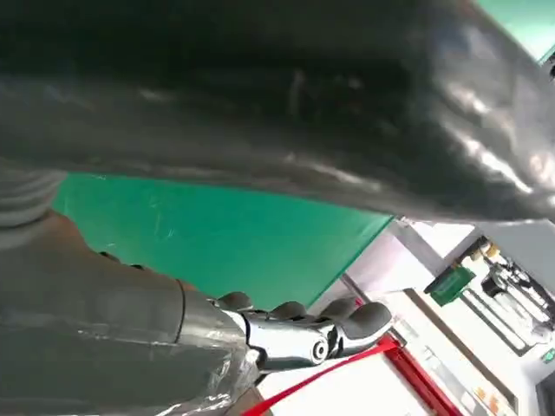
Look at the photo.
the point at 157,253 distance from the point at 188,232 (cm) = 4.0
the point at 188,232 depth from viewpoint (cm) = 43.1
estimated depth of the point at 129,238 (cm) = 38.2
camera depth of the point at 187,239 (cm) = 43.8
